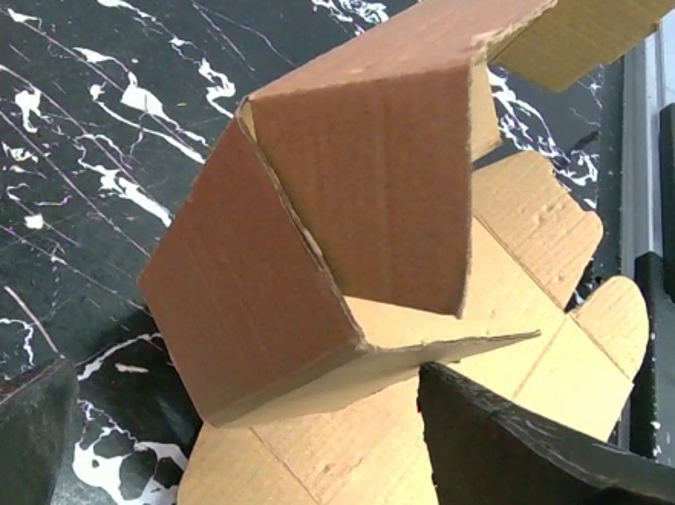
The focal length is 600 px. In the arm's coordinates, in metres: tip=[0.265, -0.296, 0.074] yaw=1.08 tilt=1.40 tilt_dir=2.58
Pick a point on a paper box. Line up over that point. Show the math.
Paper box: pixel (303, 280)
Spot straight below the gripper: (242, 379)
Gap right in the picture ≈ 0.000 m
Gap up in the picture ≈ 0.008 m
Picture right, in the arm's axes = (cos(yaw), sin(yaw)) = (cos(1.08), sin(1.08)) = (0.471, 0.882)
Picture up, in the arm's axes = (-sin(yaw), cos(yaw)) = (-0.882, 0.471)
Move = gap right * picture right + gap up * picture up = 0.000 * (0.471, 0.882) + 0.008 * (-0.882, 0.471) = (-0.007, 0.004) m
Goal = tip + move = (0.265, -0.296) + (-0.007, 0.004) = (0.258, -0.292) m
Length of the move = sqrt((-0.007)^2 + 0.004^2) = 0.008 m
Lined up to begin with (within 0.02 m)? 0.008 < 0.02, so yes
